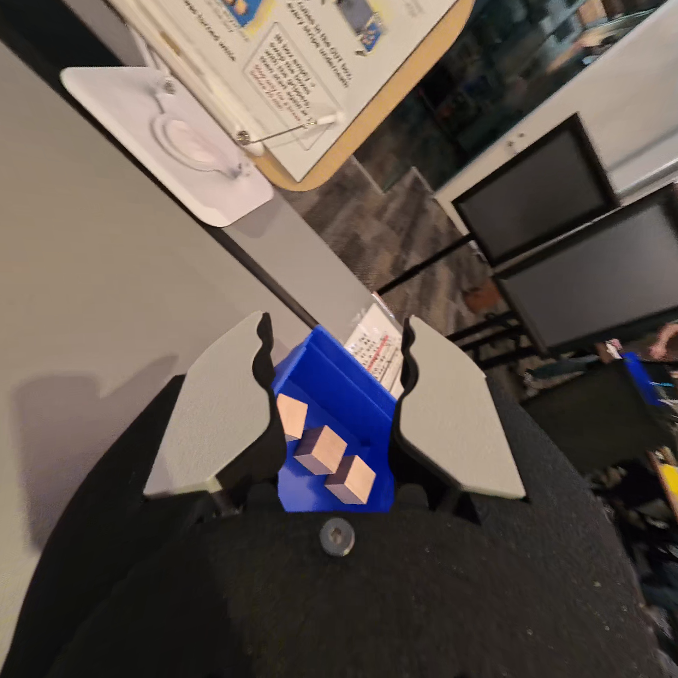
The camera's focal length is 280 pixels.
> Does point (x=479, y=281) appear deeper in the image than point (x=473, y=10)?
nope
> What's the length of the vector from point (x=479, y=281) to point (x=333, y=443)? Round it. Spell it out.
three hundred seventy-four centimetres
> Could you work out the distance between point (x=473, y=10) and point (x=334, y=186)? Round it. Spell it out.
four hundred sixty-four centimetres
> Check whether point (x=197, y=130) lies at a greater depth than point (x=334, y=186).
nope
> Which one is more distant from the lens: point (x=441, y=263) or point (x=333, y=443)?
point (x=441, y=263)
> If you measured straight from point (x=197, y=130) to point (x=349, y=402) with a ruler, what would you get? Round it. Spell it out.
forty-four centimetres
